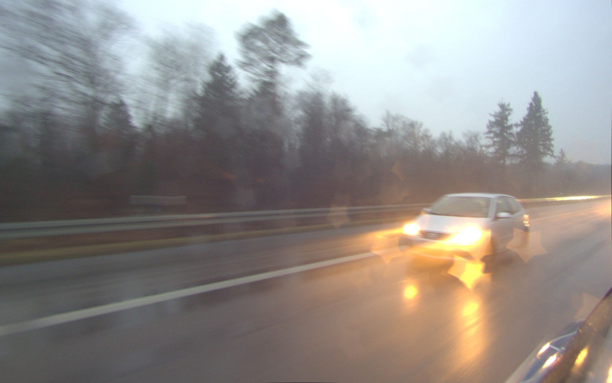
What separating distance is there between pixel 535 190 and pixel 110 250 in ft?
177

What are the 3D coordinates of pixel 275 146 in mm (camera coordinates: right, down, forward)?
(-2835, -4298, 33958)

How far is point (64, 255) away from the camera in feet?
23.7

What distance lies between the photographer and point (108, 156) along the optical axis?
30376mm

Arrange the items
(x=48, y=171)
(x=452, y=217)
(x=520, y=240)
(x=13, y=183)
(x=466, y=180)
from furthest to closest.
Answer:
(x=466, y=180), (x=48, y=171), (x=13, y=183), (x=520, y=240), (x=452, y=217)

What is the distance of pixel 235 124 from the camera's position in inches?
1273

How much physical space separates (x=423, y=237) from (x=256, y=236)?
5.29 m

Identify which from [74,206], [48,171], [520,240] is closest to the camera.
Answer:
[520,240]

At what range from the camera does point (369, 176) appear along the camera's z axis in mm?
48407

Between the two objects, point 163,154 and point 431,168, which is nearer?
point 163,154

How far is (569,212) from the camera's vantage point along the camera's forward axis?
828 inches

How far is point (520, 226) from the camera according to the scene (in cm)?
720

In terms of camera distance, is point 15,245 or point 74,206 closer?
point 15,245

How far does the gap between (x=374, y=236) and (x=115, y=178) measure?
25.5m

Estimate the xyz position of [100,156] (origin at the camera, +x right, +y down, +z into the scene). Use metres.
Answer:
(-18.93, -2.79, 29.78)

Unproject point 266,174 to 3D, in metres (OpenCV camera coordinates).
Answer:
(-3.34, -1.24, 30.16)

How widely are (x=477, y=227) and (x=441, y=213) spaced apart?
1.03m

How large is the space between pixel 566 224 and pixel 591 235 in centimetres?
76

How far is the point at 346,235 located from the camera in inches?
415

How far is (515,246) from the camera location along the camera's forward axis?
274 inches

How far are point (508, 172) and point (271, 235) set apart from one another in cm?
6710

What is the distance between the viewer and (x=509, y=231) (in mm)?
6575

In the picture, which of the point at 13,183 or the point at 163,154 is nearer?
the point at 13,183
